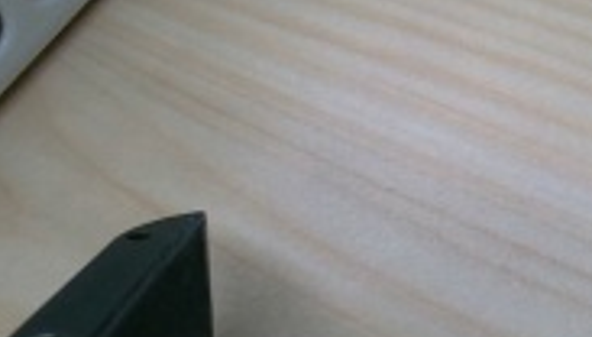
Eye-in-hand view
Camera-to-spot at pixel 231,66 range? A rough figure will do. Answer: 133 millimetres
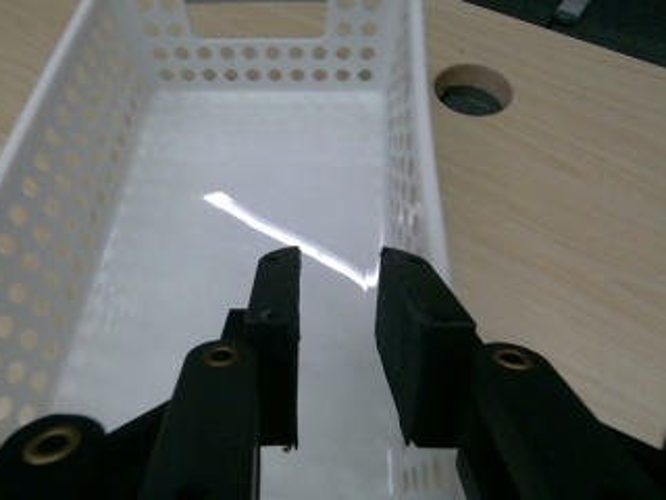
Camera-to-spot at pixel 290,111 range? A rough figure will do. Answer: 289 millimetres
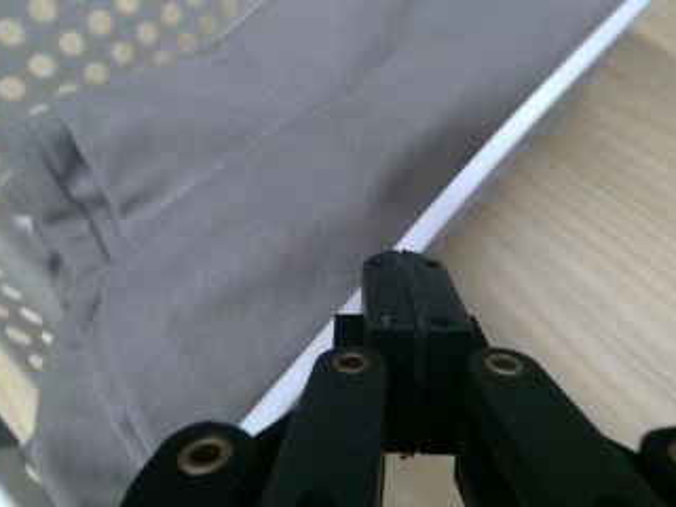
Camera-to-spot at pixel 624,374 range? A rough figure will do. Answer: 165 millimetres
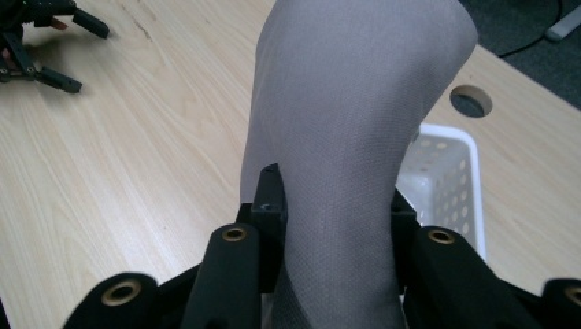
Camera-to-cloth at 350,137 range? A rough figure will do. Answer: 77 millimetres
